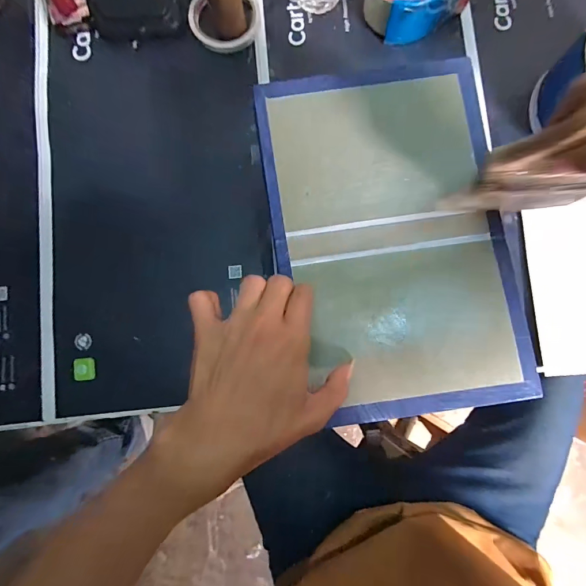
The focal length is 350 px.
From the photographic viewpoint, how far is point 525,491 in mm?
446

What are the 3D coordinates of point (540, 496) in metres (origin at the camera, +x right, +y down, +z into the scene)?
(0.339, 0.279, 0.445)

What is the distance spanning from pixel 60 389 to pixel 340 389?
366 millimetres

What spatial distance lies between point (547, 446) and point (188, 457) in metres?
0.498

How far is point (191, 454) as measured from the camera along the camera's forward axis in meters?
0.209

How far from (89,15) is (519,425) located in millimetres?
832

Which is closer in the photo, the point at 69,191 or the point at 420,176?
the point at 420,176

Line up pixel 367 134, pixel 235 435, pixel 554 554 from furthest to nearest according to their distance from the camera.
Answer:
pixel 554 554, pixel 367 134, pixel 235 435

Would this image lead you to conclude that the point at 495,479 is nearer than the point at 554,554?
Yes

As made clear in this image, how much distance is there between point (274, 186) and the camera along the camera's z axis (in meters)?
0.330

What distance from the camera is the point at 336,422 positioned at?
29.5cm

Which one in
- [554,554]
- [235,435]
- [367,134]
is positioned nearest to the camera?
[235,435]

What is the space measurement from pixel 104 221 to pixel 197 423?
37.5 cm

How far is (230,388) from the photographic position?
0.723 ft

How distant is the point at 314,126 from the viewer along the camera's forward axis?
0.312 meters

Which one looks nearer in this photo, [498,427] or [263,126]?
[263,126]

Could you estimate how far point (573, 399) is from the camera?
1.514 ft

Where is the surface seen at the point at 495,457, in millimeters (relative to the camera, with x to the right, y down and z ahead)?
(294, 238, 476)

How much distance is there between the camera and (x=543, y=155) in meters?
0.217

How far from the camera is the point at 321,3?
490 millimetres

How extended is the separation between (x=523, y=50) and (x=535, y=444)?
0.551m

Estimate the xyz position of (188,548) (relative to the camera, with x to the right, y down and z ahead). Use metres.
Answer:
(-0.347, 0.870, 1.206)

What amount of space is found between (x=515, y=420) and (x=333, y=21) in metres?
0.628
